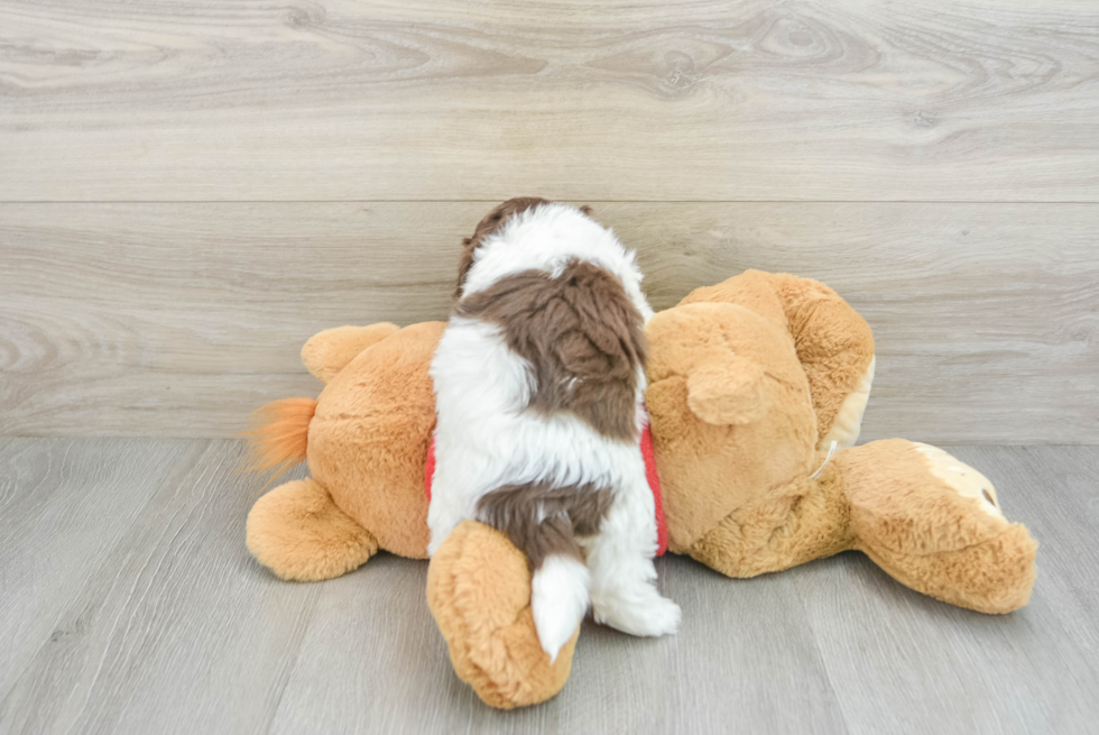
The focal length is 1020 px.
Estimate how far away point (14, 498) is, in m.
0.752
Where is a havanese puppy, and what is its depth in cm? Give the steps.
Location: (552, 416)
Edge pixels: (522, 201), (555, 659)
Apparent size = √((555 − 522)² + (659 − 201)²) = 459 px
Physical size ≈ 25.4 cm
Distance = focal length × physical size ÷ apparent size = 1020 × 25.4 ÷ 459 = 56.4 cm
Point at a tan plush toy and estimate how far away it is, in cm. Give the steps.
Location: (708, 457)
Edge pixels: (254, 507), (971, 468)
Apparent size = √((971 − 254)² + (507 − 468)²) = 718 px
Physical size ≈ 44.1 cm
Distance = focal length × physical size ÷ apparent size = 1020 × 44.1 ÷ 718 = 62.6 cm
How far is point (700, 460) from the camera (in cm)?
60.4
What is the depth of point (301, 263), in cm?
74.6
